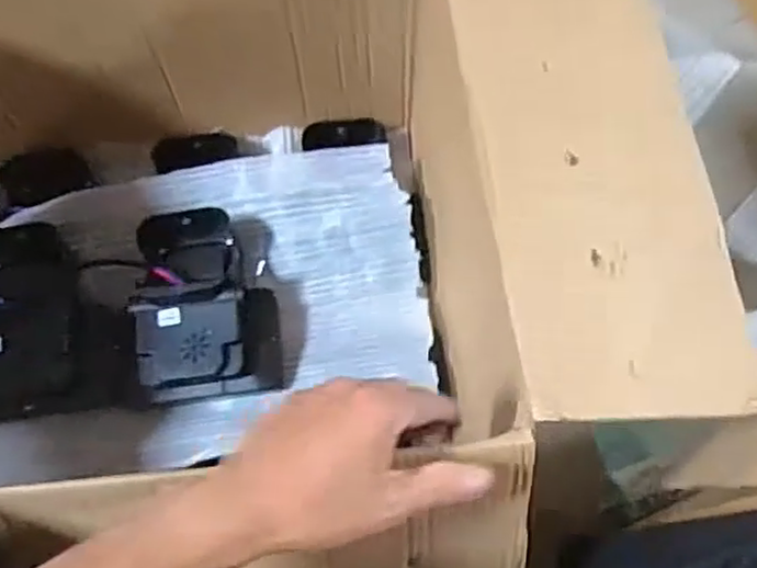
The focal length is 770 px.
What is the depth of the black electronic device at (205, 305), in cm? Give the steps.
Endpoints: (205, 207), (205, 399)
True span: about 19.4 cm
Span in pixels = 399 - 207 = 192 px
Depth = focal length * true span / span in pixels = 770 * 19.4 / 192 = 77.8 cm
